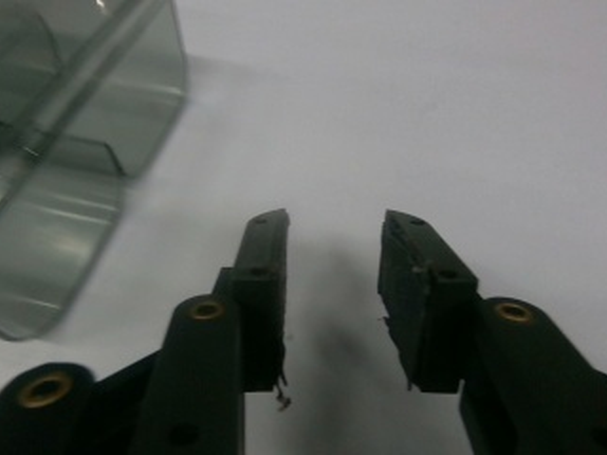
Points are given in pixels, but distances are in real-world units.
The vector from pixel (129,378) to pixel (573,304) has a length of 13.7 centimetres.
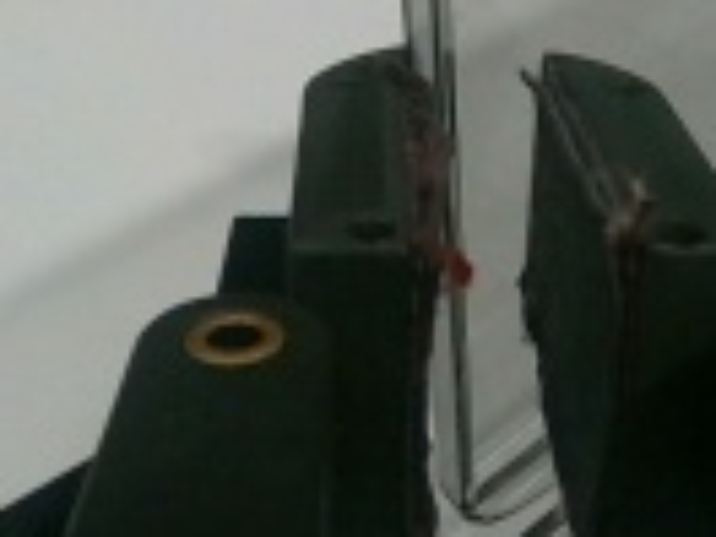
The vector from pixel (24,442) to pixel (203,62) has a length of 9.5 centimetres.
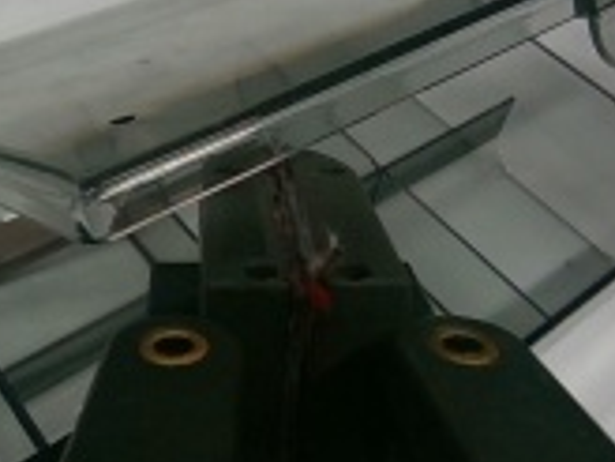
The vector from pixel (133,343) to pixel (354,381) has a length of 2.3 centimetres.
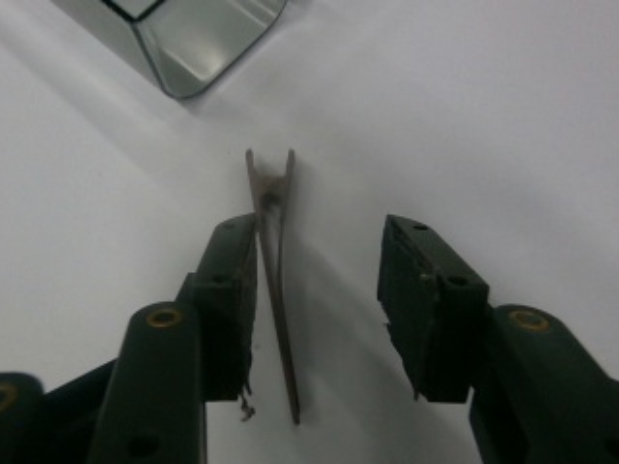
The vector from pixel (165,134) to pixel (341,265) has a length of 7.4 centimetres.
